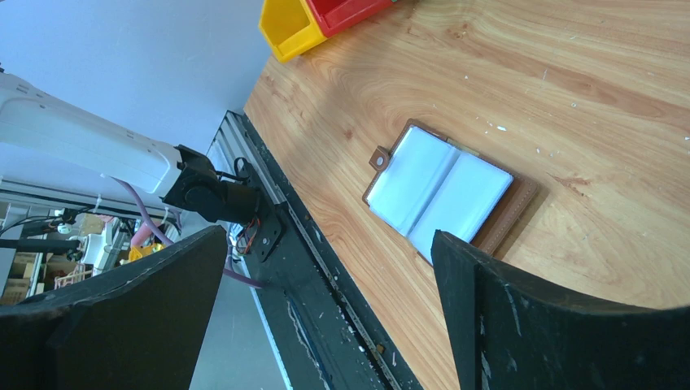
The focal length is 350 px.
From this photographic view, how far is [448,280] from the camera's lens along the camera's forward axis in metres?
0.125

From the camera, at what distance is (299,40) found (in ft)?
1.711

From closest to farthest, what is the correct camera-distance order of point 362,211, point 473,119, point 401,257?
point 473,119
point 401,257
point 362,211

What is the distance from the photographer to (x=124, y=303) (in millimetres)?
80

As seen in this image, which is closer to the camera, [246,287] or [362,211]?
[362,211]

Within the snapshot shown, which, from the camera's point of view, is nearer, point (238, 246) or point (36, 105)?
point (36, 105)

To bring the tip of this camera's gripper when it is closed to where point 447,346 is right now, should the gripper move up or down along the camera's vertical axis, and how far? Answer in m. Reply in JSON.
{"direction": "down", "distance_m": 0.109}

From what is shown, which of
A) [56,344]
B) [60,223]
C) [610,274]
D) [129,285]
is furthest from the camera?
[60,223]

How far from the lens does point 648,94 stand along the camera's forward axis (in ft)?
0.742

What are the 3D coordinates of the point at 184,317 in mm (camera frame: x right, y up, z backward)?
(-49, -39, -109)

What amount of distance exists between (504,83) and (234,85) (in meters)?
0.600

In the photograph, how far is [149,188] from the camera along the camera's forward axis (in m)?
0.446

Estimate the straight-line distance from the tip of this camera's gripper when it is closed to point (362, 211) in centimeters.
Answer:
25.0

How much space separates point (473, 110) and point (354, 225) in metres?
0.175

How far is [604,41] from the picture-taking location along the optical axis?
252 mm

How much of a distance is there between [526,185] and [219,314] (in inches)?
20.61

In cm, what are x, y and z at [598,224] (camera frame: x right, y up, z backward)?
(17.1, -2.1, -23.0)

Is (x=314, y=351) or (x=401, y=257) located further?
(x=314, y=351)

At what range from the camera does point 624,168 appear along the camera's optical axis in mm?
227

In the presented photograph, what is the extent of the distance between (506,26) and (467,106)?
7.9cm

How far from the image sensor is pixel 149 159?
0.432 meters

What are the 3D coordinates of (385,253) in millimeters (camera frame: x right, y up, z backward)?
(45, -63, -359)

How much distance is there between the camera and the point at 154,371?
9.3cm

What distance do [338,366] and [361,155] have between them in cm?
23.6

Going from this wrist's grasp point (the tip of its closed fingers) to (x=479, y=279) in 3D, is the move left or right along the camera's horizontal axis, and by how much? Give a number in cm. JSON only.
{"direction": "right", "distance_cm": 4.4}

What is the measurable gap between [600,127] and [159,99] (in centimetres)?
73.0

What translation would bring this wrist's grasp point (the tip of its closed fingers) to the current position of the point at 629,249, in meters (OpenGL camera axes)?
(0.186, -0.017, -0.066)
